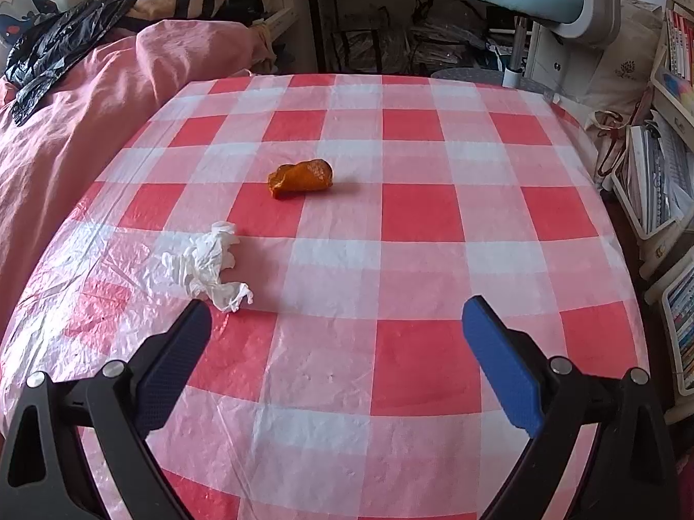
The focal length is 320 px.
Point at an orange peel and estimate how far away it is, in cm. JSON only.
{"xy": [300, 176], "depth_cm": 22.4}
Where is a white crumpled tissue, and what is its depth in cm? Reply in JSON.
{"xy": [205, 263], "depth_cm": 17.6}
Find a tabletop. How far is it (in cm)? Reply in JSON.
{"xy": [418, 208], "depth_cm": 21.5}
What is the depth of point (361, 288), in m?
0.180
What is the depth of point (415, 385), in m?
0.138
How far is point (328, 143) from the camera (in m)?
0.274
